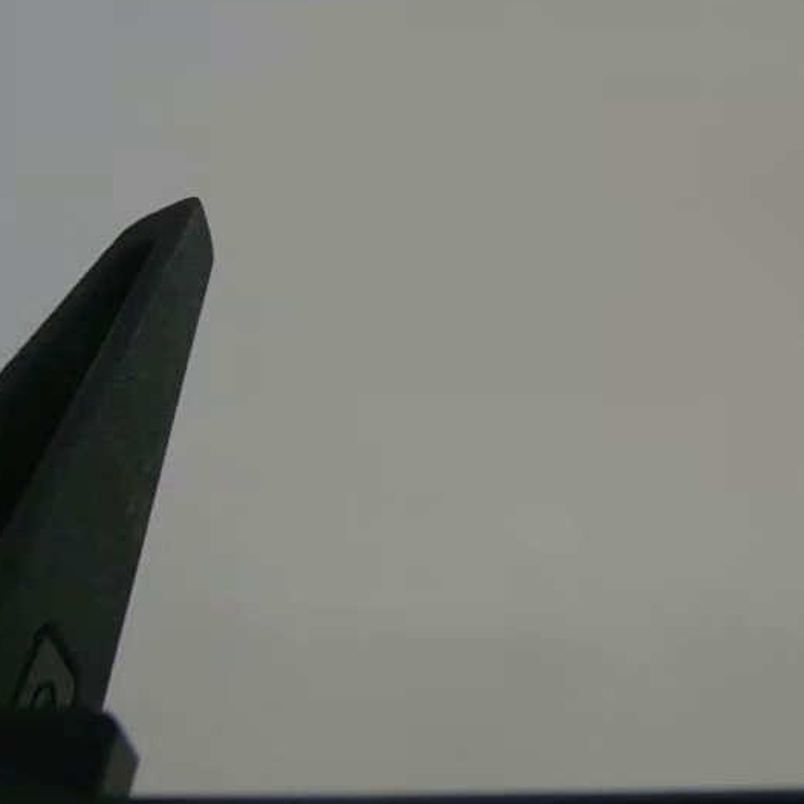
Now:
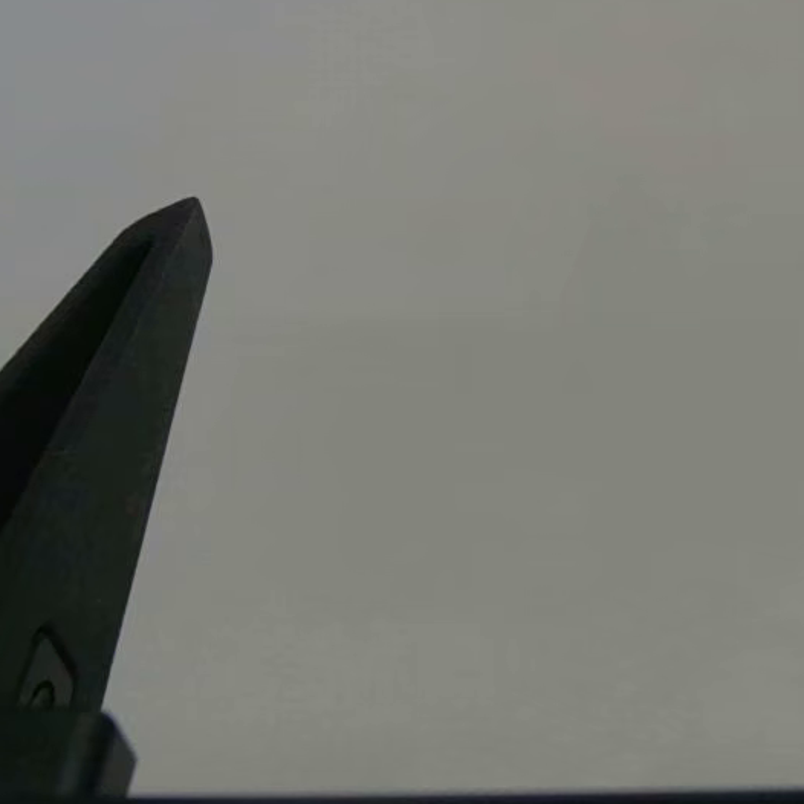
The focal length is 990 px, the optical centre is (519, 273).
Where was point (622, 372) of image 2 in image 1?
out of view
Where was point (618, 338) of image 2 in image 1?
out of view
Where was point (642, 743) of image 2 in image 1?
out of view
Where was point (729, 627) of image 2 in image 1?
out of view
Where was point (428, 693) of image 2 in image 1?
out of view
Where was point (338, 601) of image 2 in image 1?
out of view
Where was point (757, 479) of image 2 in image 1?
out of view
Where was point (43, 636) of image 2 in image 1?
on the gripper
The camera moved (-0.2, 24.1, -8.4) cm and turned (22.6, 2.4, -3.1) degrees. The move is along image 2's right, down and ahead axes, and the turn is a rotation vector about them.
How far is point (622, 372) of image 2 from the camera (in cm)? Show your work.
In image 1: out of view, so can't triangulate
Depth by eye ~ 23.9 cm
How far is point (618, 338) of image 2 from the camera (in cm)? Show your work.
In image 1: out of view, so can't triangulate
Depth by eye ~ 24.7 cm
